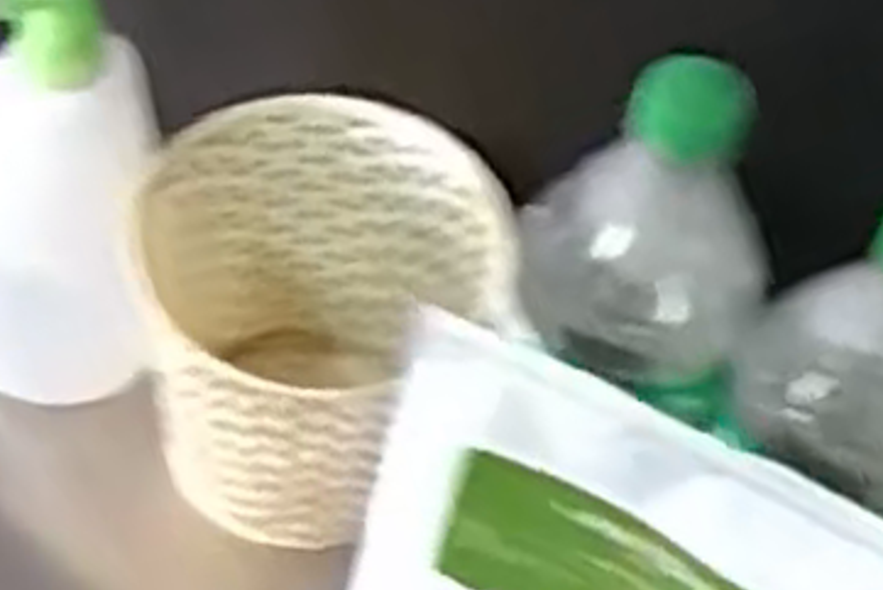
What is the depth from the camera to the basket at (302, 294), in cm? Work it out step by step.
Opposite edges: (325, 93), (325, 551)
True size across the line of sight ≈ 18.4 cm
Size in pixels = 551 - 93 = 458 px
Focal length ≈ 1800 px
Depth = focal length · true size / size in pixels = 1800 · 18.4 / 458 = 72.3 cm
